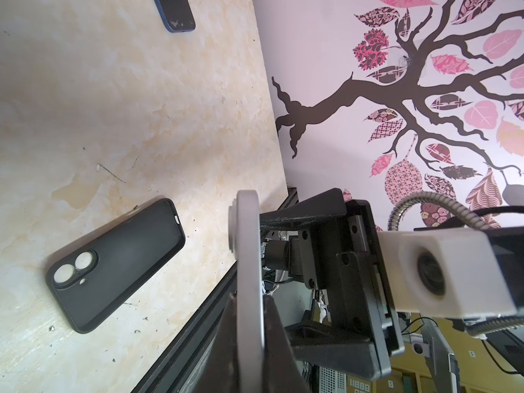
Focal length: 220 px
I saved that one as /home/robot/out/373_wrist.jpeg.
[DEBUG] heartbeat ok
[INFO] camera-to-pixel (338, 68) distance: 62 centimetres
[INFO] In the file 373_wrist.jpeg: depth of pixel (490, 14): 48 centimetres
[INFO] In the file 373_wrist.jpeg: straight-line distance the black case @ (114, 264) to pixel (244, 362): 23 centimetres
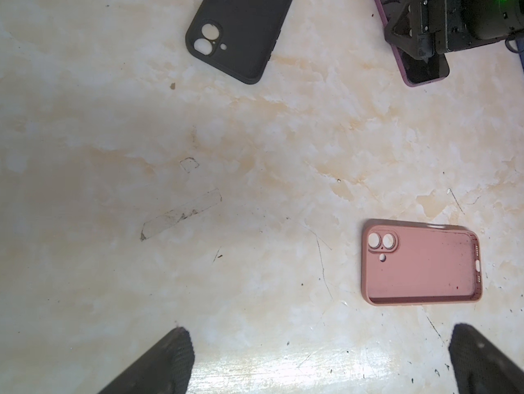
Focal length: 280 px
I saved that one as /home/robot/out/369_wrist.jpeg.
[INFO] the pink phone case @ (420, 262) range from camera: 27 centimetres
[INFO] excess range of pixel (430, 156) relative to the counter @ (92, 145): 4 centimetres
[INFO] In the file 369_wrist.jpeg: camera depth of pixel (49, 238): 24 centimetres
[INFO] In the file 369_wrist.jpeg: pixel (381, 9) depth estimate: 31 centimetres
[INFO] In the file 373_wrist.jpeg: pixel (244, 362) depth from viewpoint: 6 centimetres
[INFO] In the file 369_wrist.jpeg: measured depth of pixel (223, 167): 27 centimetres
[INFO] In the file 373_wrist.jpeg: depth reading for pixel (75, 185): 21 centimetres
